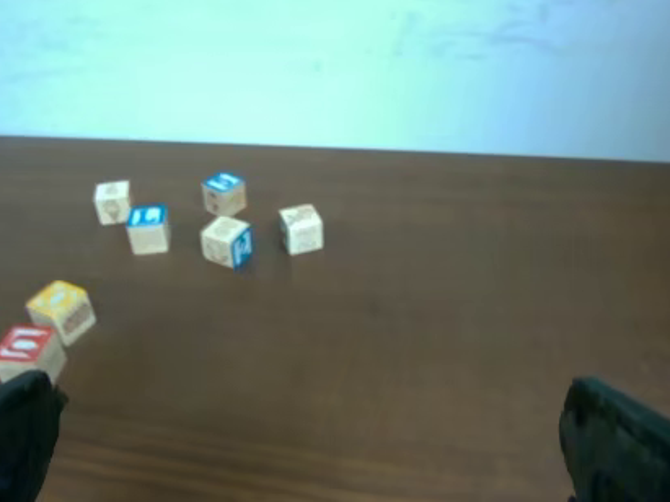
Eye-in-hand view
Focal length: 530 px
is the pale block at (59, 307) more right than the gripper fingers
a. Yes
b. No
b.

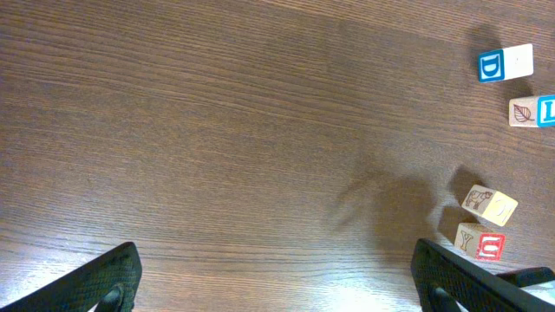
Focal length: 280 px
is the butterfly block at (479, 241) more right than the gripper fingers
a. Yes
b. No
a.

